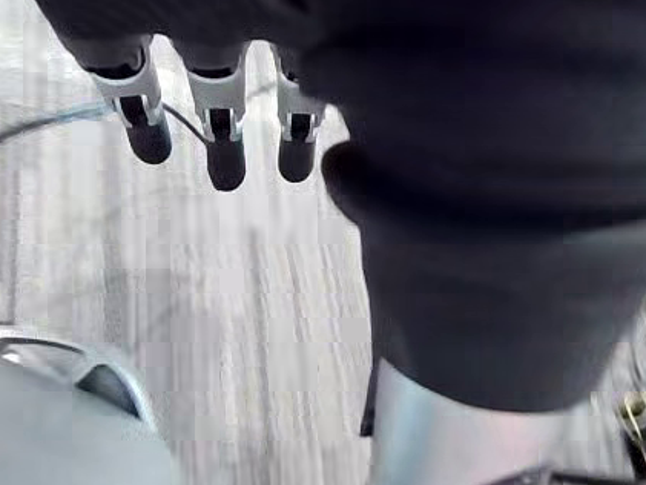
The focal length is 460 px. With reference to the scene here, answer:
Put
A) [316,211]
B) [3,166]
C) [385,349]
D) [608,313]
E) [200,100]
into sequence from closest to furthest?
[608,313], [385,349], [200,100], [3,166], [316,211]

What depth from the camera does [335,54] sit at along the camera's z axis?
6.5 centimetres

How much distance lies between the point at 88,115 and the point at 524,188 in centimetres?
68.6

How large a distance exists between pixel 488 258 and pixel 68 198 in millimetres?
638

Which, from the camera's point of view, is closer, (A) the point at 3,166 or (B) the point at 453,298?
(B) the point at 453,298

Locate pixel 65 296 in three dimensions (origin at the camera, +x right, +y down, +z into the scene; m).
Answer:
(-0.332, 0.071, 0.571)

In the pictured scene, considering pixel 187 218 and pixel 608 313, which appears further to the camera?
pixel 187 218

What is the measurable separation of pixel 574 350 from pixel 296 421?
2.283 feet

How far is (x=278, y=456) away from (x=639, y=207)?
718 millimetres

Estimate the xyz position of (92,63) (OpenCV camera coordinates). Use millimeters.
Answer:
(-58, -45, 112)

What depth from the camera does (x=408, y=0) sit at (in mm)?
55

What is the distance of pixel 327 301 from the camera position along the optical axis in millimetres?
803

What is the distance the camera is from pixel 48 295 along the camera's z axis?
1.840 feet

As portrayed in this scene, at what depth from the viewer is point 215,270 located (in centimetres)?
69.6

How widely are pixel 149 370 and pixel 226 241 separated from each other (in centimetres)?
21.9

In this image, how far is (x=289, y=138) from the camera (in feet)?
0.570

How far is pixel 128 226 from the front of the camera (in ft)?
2.073

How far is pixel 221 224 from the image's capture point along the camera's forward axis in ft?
2.345

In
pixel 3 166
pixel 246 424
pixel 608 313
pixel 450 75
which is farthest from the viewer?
pixel 246 424

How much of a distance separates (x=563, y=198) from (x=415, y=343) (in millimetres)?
41

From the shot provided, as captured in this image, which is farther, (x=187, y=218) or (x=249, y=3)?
(x=187, y=218)

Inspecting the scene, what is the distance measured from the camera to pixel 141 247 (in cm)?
63.7

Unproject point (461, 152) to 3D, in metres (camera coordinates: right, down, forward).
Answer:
(0.019, -0.012, 0.065)
